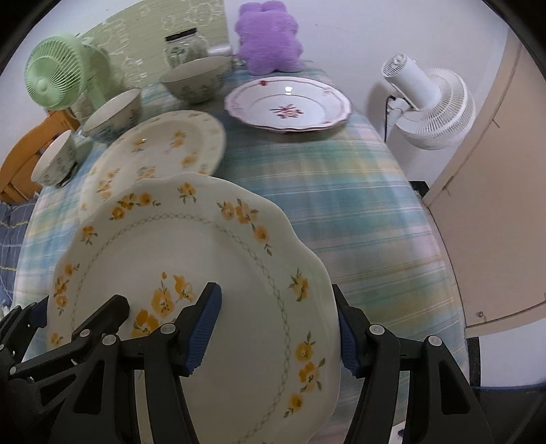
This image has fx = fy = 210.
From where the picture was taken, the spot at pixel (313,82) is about 10.8 in away.
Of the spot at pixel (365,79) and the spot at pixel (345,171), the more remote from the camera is the spot at pixel (365,79).
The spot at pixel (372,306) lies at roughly 6.0 in from the camera.
